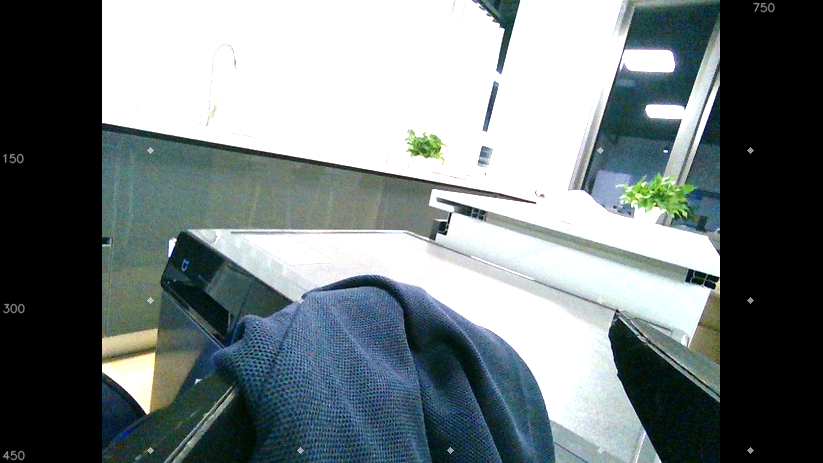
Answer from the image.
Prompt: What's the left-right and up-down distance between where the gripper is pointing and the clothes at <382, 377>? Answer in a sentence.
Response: The end effector points straight at the clothes at <382, 377> after shifting 1.5 centimeters to the left and 0.6 centimeters down.

